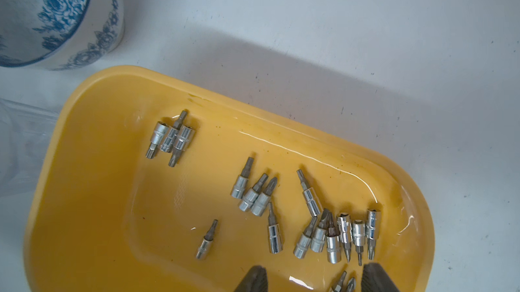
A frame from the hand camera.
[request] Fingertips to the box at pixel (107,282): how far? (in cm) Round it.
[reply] That's about 18cm.
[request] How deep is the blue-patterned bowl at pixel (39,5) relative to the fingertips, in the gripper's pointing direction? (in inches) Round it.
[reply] The blue-patterned bowl at pixel (39,5): 6in.
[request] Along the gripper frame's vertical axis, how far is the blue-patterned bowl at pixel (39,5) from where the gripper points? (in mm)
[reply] Shift 105mm up.
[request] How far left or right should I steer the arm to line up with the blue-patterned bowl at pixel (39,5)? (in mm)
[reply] Around 232mm left.
